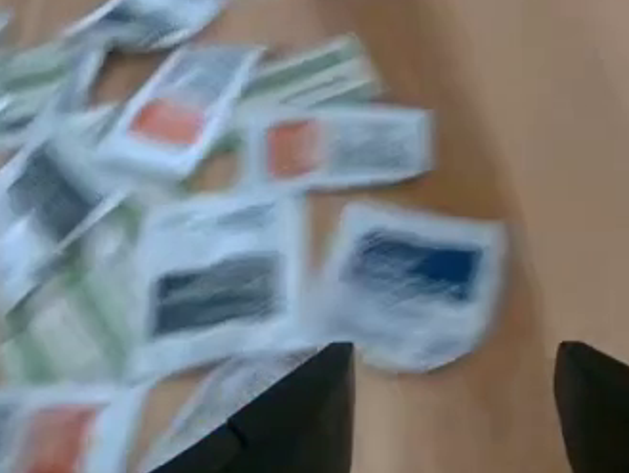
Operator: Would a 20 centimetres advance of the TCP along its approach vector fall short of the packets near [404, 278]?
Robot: Nope
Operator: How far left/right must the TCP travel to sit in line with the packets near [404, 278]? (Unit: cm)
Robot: Left 1.0 centimetres
